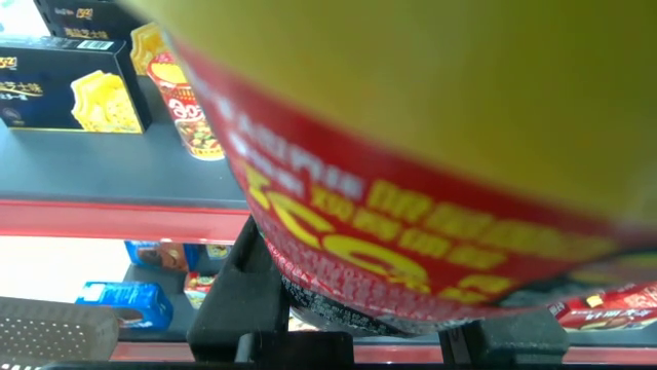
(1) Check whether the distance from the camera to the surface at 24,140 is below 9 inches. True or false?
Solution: false
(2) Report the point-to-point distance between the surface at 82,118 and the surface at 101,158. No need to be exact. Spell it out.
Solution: two inches
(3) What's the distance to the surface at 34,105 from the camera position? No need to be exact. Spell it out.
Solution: fifteen inches
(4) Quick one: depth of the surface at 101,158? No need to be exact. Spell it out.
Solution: fifteen inches
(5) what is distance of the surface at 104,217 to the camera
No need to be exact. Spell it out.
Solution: fourteen inches
